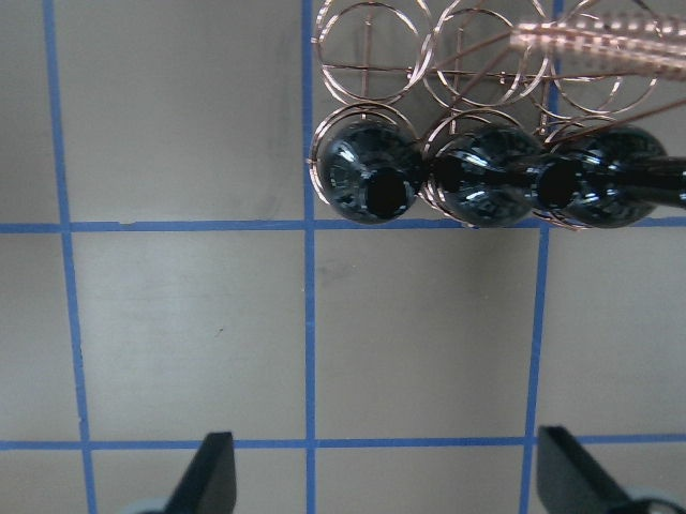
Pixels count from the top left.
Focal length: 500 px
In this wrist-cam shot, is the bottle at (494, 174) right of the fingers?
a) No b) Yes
b)
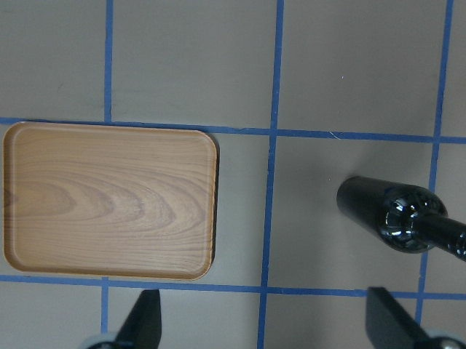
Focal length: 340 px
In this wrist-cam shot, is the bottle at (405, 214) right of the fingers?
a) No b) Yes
b)
